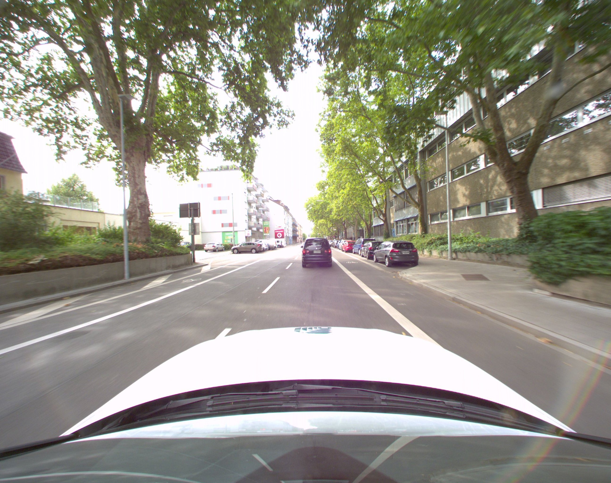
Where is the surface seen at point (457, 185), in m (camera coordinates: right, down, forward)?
(13.85, -5.01, 21.38)

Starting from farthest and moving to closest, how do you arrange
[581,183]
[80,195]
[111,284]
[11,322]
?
[80,195] → [581,183] → [111,284] → [11,322]

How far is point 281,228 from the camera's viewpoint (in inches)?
2900

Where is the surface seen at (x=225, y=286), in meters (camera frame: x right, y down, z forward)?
(-3.06, 1.67, 8.30)

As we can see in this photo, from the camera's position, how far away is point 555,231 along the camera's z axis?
492 cm

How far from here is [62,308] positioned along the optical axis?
647cm

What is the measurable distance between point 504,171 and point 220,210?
4699cm

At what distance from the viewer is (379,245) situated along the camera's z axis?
14.9 metres

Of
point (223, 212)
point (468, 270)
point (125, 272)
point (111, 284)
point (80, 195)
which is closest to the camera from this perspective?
point (468, 270)

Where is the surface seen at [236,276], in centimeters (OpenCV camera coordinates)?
(-341, 167, 1063)

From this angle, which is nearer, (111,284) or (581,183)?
(111,284)

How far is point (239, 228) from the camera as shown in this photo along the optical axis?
158ft

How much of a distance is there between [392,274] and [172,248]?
13.8 metres

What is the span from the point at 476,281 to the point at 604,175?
34.1 ft

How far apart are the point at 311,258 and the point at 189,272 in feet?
24.4

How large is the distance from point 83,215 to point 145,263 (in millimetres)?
19212

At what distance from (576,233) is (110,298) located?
12.4 m

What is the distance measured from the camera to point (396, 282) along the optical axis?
832 centimetres

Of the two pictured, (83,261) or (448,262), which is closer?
(83,261)

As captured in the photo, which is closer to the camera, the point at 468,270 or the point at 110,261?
the point at 468,270

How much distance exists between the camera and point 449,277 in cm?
808

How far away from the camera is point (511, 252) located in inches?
382

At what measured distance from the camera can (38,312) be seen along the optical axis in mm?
6120
